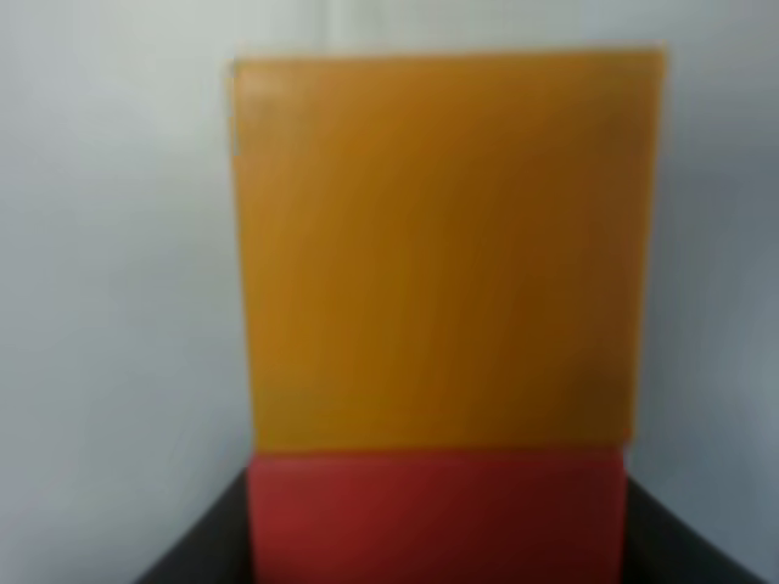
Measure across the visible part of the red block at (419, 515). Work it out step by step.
Physical size ≈ 4.7 cm
Opposite edges: (250, 515), (623, 515)
Size in the image = 623 − 250 = 373 px
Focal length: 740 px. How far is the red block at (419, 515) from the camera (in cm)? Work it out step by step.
Distance = focal length × physical size ÷ size in the image = 740 × 4.7 ÷ 373 = 9.3 cm
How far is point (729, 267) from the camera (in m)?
0.119
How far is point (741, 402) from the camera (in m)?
0.122
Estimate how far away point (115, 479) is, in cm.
12.1
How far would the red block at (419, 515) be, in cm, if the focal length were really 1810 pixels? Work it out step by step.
Distance = focal length × physical size ÷ size in the image = 1810 × 4.7 ÷ 373 = 22.8 cm
